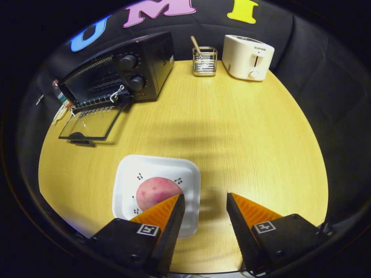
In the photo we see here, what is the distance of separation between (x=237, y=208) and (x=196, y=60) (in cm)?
43.0

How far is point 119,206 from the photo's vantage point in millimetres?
177

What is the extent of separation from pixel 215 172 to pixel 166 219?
0.137 m

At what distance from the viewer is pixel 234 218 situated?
0.093 m

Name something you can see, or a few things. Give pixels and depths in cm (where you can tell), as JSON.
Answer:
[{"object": "wooden tabletop", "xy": [248, 135], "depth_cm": 23.3}, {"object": "black toaster oven", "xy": [140, 69], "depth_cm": 21.4}, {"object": "small bottle", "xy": [58, 92]}, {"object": "wire holder", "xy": [205, 61]}, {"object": "cream toaster", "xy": [248, 57], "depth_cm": 24.5}, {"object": "white square plate", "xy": [130, 173], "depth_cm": 21.4}]

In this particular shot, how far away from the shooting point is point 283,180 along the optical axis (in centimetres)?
17.1

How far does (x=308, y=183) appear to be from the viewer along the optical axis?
0.151 metres

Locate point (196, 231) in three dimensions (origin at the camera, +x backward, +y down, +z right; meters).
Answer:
(-0.153, 0.175, 0.011)

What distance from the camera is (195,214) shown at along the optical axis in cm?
16.2

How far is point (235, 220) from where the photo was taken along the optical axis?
3.37 inches

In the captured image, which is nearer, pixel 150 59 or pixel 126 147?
pixel 150 59

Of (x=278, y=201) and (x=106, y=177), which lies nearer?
(x=278, y=201)

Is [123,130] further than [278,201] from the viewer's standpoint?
Yes

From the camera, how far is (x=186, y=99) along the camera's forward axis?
0.997ft

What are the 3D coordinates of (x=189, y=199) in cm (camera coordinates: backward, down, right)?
(-18.0, 11.0, 0.3)

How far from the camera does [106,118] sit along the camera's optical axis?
11.89 inches

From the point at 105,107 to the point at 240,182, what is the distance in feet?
1.301

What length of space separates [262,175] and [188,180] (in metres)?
0.132
